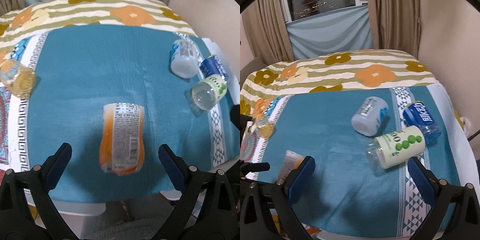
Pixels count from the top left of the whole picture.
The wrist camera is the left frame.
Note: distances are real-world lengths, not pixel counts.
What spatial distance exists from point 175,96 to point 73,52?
0.750ft

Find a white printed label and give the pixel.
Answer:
(122, 140)

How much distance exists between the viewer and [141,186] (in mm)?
170

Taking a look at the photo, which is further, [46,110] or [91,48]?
[91,48]

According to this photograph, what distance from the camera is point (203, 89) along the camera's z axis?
16.5 cm

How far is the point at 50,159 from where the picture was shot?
0.244 feet

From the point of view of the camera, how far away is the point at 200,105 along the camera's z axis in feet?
0.616

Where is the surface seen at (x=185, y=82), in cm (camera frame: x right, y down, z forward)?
(14.7, -8.1, 21.3)

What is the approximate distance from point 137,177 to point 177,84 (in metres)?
0.195

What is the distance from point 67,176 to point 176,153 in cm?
19.5

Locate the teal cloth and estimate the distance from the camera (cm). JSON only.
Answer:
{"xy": [87, 77], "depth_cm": 18.8}

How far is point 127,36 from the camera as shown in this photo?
216 mm

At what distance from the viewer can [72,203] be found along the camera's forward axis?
148 millimetres

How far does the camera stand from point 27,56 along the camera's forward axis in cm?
17.7

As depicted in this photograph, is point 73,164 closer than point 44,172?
No

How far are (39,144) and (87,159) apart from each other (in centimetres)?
9.0

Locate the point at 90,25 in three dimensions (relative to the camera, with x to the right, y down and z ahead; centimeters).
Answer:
(-7.5, -24.5, 21.3)

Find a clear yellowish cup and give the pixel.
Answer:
(16, 79)

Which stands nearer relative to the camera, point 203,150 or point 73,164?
point 73,164

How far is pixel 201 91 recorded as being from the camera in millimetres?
172
